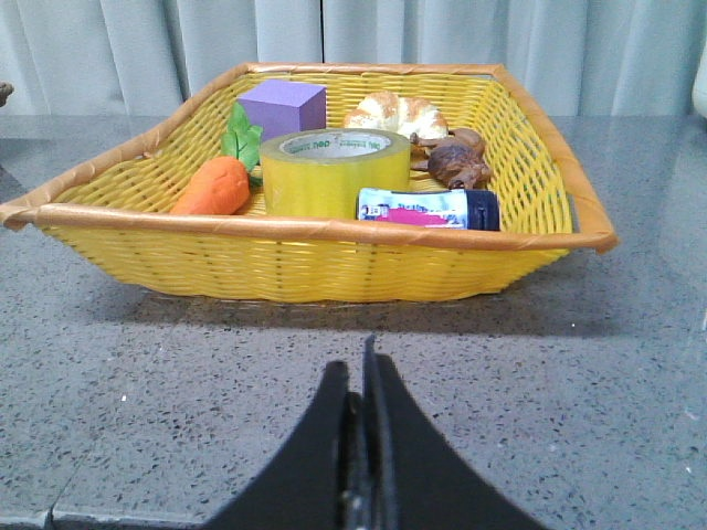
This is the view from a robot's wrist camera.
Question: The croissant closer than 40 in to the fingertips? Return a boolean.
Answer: True

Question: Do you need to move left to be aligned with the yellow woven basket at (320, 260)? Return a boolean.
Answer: True

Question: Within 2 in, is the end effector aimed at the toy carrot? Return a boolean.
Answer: False

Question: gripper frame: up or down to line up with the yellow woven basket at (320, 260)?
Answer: down

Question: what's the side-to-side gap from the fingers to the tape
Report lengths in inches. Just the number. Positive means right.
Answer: -0.6

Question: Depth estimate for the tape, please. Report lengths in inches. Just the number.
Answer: 13.9

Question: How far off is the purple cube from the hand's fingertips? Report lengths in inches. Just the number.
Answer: 15.2

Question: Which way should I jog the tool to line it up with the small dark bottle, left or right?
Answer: right

